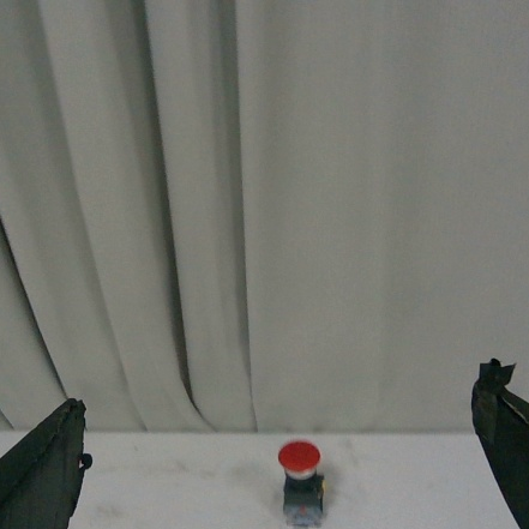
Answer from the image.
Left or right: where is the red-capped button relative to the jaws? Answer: right
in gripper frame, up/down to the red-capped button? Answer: down 274 mm
